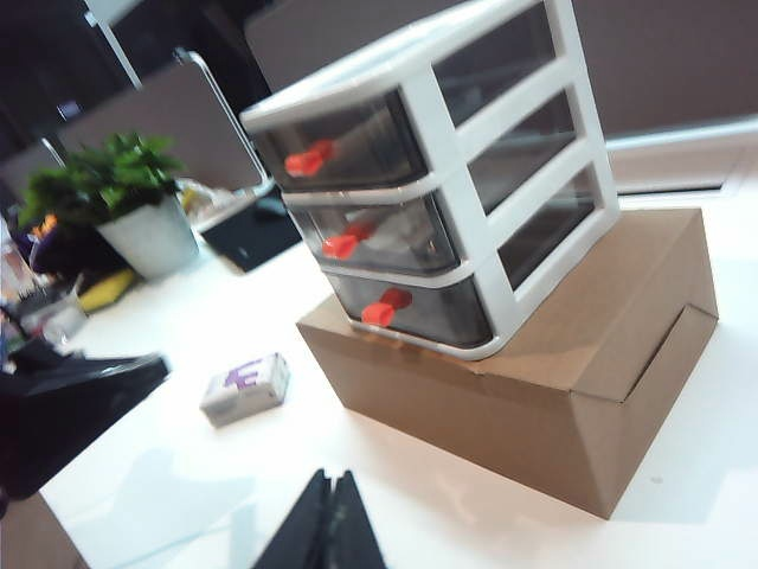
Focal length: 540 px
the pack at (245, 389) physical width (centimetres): 5.0
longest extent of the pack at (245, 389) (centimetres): 8.8
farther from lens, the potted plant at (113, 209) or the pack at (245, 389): potted plant
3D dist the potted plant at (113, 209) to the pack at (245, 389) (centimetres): 59.0
